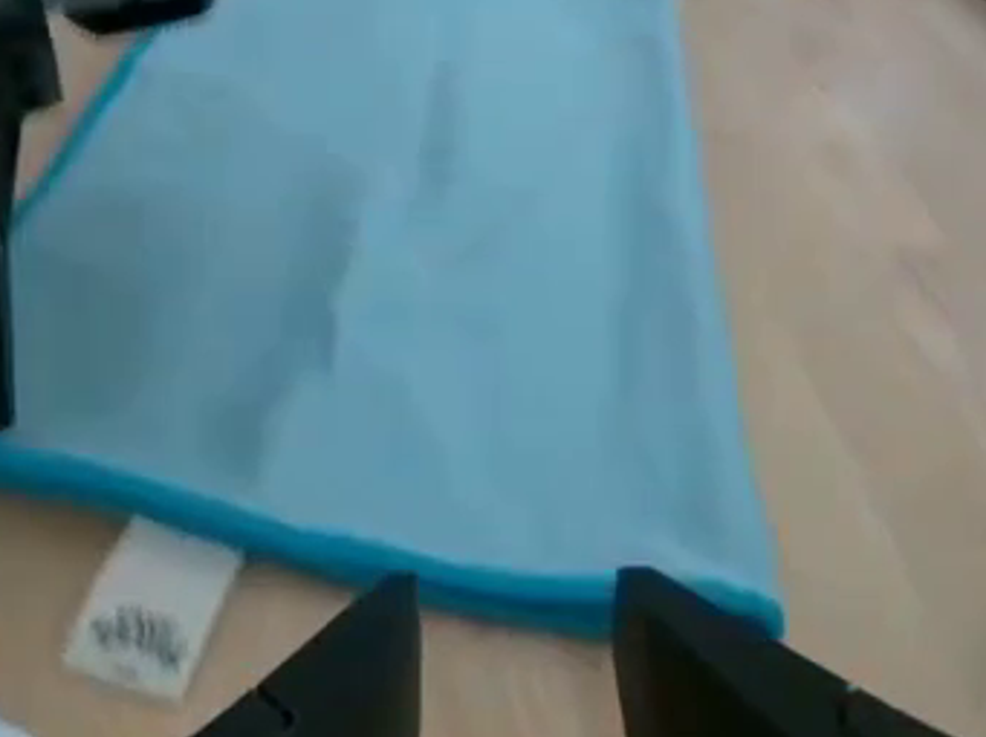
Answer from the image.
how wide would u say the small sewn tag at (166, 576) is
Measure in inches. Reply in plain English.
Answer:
Side to side, the width of the small sewn tag at (166, 576) is about 1.0 in.
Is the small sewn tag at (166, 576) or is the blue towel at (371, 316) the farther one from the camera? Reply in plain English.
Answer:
Between the small sewn tag at (166, 576) and the blue towel at (371, 316), the greater distance from the camera belongs to the blue towel.
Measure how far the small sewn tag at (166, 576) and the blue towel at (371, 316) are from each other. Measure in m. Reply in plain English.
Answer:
The distance of the small sewn tag at (166, 576) from the blue towel at (371, 316) is about 0.097 m.
